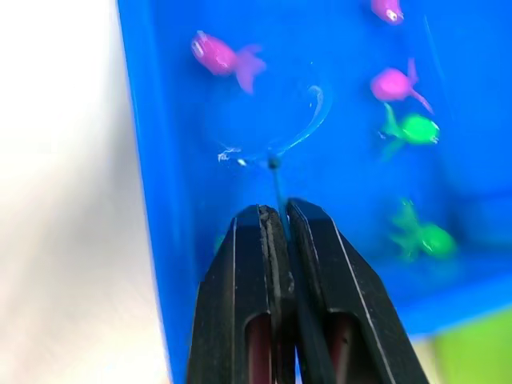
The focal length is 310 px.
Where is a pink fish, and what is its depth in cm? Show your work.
Location: (212, 52)
Edges: (195, 37), (259, 72)
Size in the image = √((259 − 195)² + (72 − 37)²) = 73 px
Real size ≈ 3.7 cm
Distance from the camera = focal length × real size / size in the image = 310 × 3.7 / 73 = 15.7 cm
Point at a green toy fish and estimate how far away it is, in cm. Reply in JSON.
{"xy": [427, 238], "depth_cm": 15.9}
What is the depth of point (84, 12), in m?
0.167
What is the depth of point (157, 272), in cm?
10.2
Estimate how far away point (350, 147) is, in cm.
16.4
